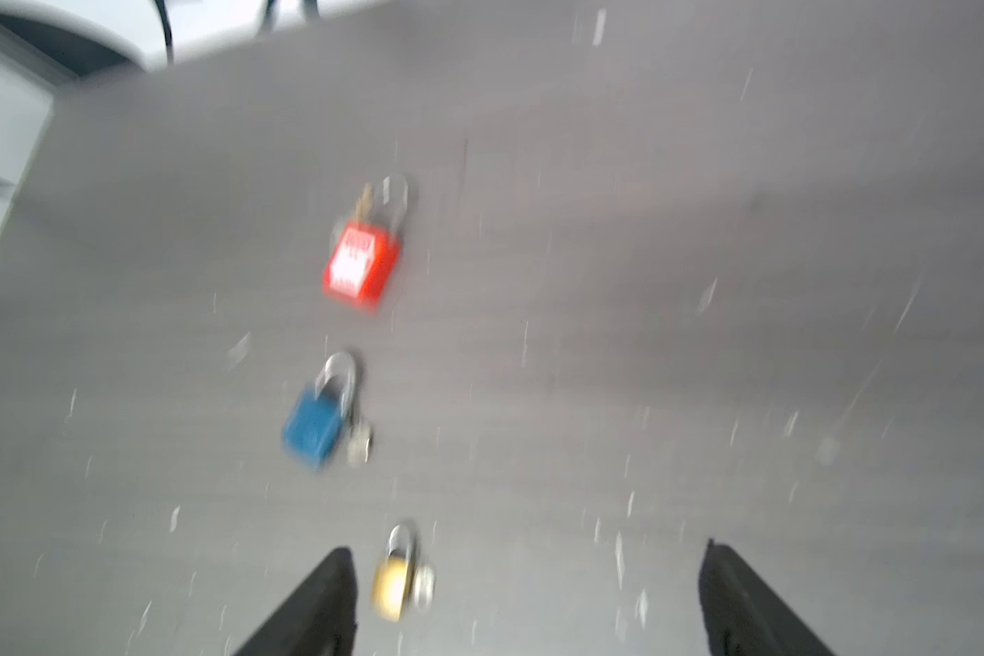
gripper to the small brass padlock at pixel <394, 579>: go left or go right? Answer: left
Teleop check — nudging the hand 13 centimetres forward, would it still be short of the small brass padlock at pixel <394, 579>? Answer: no
In the wrist camera image, does the gripper need to move up or down to point straight at the small brass padlock at pixel <394, 579>? Answer: down
